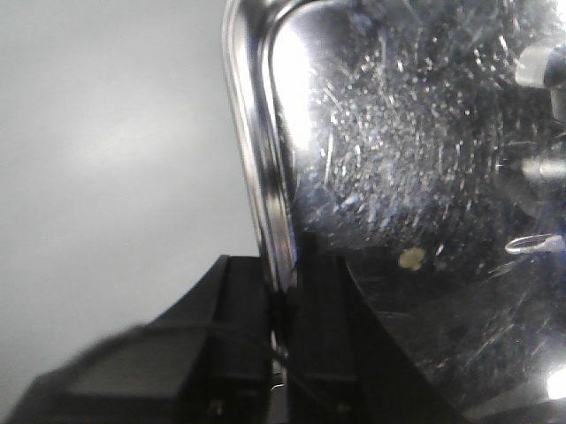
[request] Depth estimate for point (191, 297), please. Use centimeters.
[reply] About 10.0 centimeters.
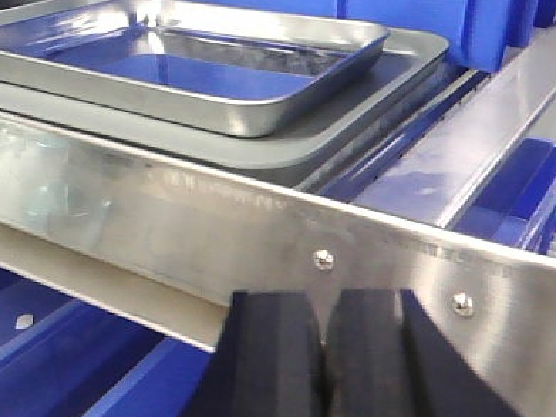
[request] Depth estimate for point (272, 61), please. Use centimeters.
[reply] About 49.7 centimeters.
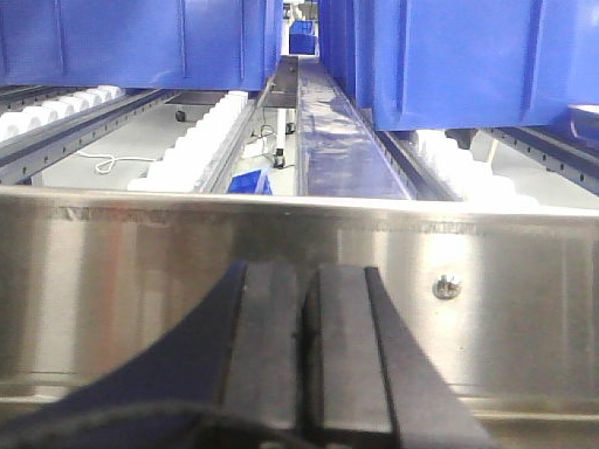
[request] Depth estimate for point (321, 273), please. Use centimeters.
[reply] About 10.7 centimeters.
